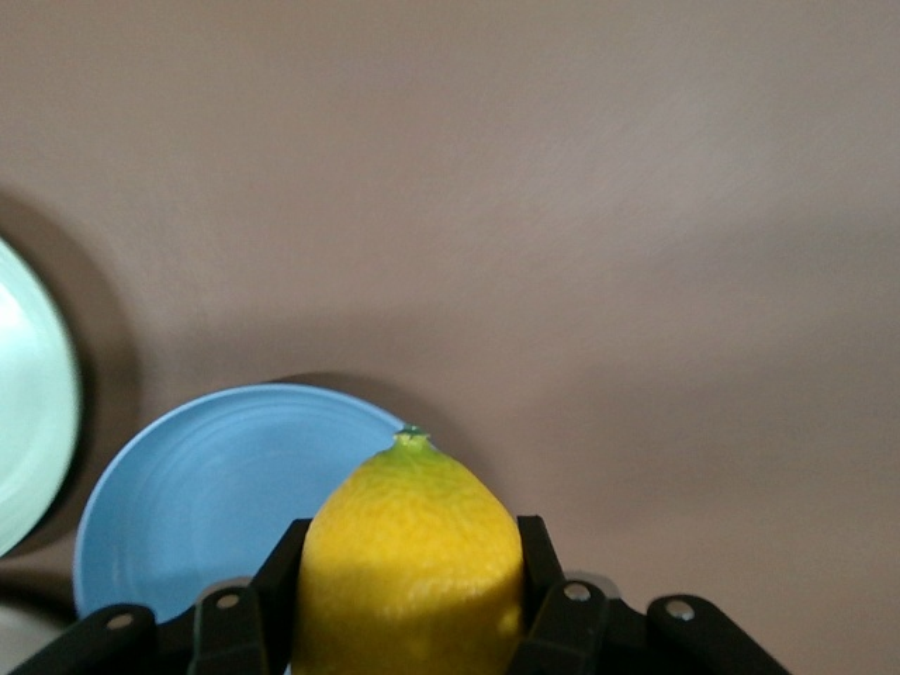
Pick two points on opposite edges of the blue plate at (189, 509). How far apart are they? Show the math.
Physical size: about 15.8 cm
Edges: (79, 613), (319, 388)
Apparent size = sqrt((319 - 79)^2 + (613 - 388)^2) = 329 px
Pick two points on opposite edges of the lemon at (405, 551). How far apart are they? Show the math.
Physical size: about 5.1 cm
Edges: (303, 551), (521, 551)
Apparent size = 521 - 303 = 218 px
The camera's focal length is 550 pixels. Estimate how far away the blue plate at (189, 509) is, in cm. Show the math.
Distance = focal length * physical size / apparent size = 550 * 15.8 / 329 = 26.4 cm
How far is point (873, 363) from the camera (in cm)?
28.0
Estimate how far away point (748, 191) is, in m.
0.266
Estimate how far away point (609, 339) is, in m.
0.274
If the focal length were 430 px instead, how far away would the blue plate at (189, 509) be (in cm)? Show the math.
Distance = focal length * physical size / apparent size = 430 * 15.8 / 329 = 20.7 cm
